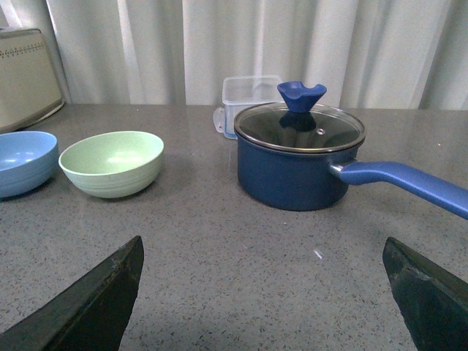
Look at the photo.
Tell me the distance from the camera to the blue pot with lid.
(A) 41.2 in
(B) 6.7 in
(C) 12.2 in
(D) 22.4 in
C
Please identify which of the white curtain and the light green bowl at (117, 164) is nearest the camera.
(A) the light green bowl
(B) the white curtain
A
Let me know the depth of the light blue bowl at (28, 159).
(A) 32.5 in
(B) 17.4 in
B
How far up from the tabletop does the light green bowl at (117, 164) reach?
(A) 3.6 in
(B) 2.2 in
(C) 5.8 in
B
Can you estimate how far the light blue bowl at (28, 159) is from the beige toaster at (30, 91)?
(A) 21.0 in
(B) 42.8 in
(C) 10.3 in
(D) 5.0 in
C
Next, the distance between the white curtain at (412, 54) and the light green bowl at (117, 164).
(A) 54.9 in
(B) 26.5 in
B
